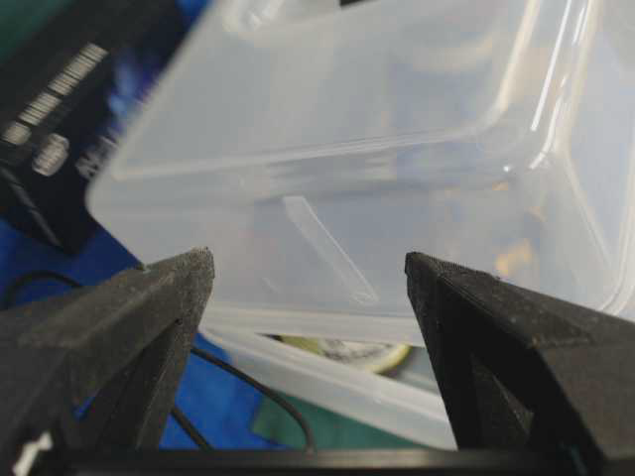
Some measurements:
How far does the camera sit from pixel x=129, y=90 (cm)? 38.0 centimeters
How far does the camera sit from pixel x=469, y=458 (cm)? 8.8 centimeters
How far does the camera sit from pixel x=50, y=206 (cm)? 34.6 centimeters
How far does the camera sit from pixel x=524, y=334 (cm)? 9.6 centimeters
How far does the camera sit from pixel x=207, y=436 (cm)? 32.3 centimeters
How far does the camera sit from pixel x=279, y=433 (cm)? 31.9 centimeters
